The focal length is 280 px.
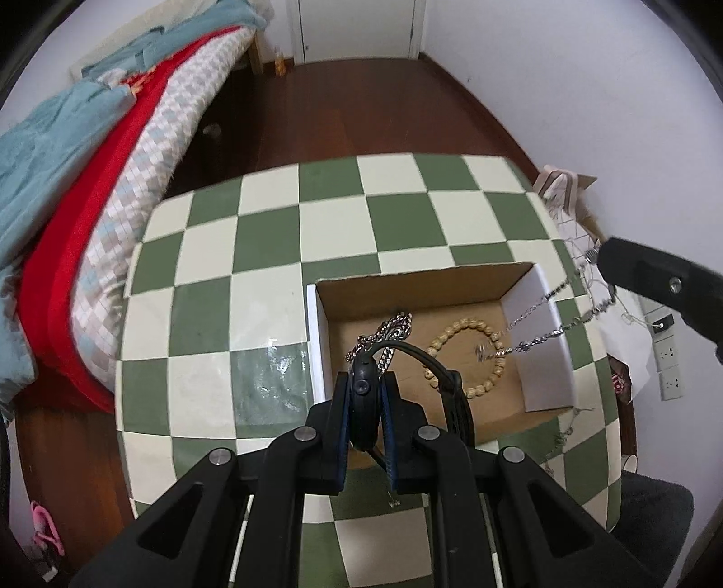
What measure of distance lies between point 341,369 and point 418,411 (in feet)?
0.461

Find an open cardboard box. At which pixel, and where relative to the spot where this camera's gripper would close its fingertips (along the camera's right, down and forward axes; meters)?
[549,362], offset (0.147, 0.010, 0.050)

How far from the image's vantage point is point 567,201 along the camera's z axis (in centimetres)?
60.5

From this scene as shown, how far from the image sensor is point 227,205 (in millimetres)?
296

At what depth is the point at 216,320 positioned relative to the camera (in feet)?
0.797

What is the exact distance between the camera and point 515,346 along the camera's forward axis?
0.232 metres

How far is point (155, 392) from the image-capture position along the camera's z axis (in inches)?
8.34

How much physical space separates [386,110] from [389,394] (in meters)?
1.420

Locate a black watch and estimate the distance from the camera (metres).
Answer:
(364,407), 0.102 metres

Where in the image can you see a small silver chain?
[565,434]

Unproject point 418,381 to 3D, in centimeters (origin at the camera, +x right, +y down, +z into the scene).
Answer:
(4.6, 6.3, 22.5)

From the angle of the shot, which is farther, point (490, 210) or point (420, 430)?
point (490, 210)

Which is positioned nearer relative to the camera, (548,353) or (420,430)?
(420,430)

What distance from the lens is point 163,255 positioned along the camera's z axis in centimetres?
27.0

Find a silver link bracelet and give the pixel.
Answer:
[398,328]

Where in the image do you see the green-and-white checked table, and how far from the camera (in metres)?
(271, 281), 0.259 metres

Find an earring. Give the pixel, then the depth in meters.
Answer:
[392,500], 0.188 meters

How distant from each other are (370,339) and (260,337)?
3.89 inches

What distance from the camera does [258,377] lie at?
8.84 inches

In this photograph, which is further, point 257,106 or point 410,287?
point 257,106

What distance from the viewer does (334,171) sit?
1.037 feet

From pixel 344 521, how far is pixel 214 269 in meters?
0.273

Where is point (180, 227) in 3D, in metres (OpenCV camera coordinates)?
(-0.232, -0.100, 0.286)
